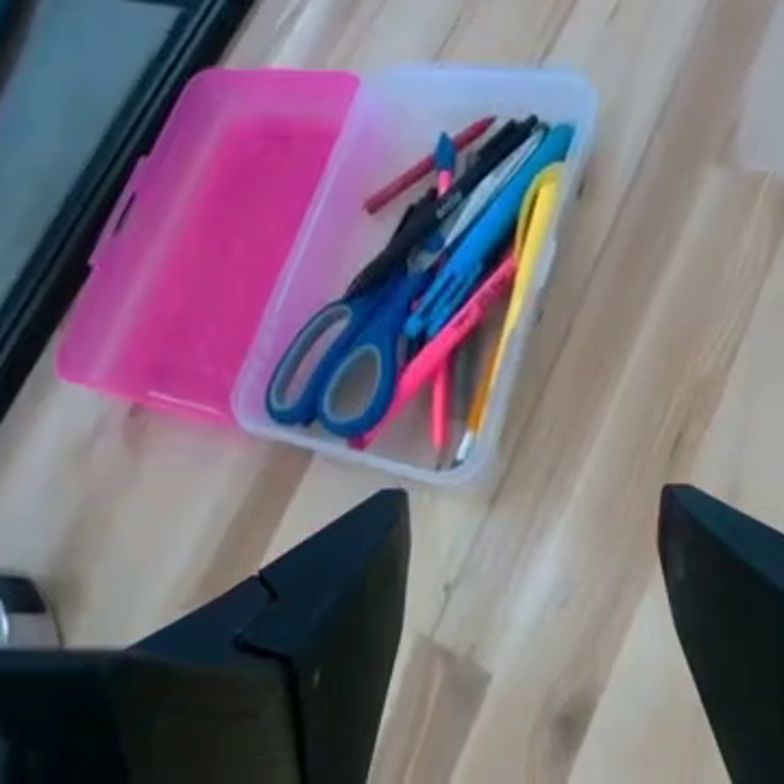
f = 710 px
Lining my fingers up with the blue-handled scissors at pixel [345, 395] takes a sideways move of 7.4 cm to the left.
The along-axis distance from the fingertips to the blue-handled scissors at pixel [345, 395] works out to 23.3 cm.
